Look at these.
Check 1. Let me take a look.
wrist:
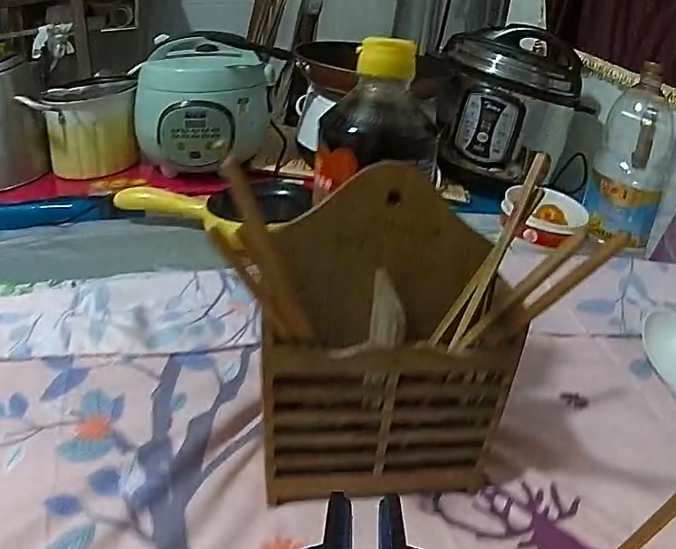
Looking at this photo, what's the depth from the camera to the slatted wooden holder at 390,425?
31.2 cm

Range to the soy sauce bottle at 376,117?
32.1 cm

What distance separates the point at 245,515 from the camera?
31.3 cm

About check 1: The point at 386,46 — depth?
31.1 cm

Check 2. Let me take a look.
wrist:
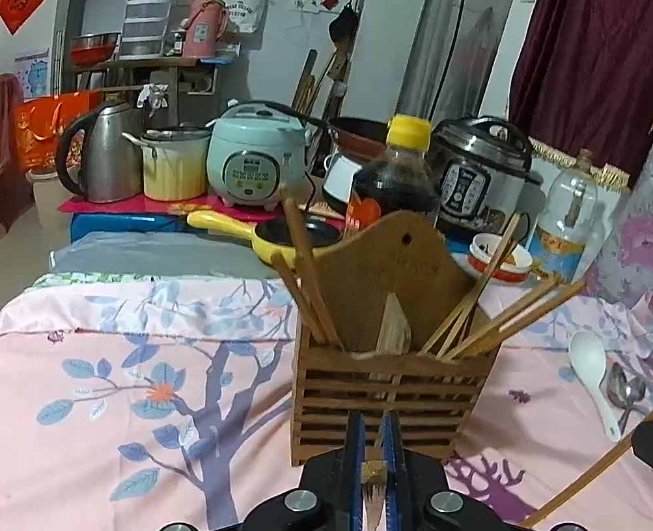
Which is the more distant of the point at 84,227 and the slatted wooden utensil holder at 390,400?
the point at 84,227

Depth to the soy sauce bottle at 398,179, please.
30.2 cm

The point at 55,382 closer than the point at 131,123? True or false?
true

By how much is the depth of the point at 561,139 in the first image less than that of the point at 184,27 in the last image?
74.3 cm

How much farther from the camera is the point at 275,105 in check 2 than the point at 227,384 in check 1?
38.4 cm

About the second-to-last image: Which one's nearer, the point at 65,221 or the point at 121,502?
the point at 121,502

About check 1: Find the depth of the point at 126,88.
81.0 cm

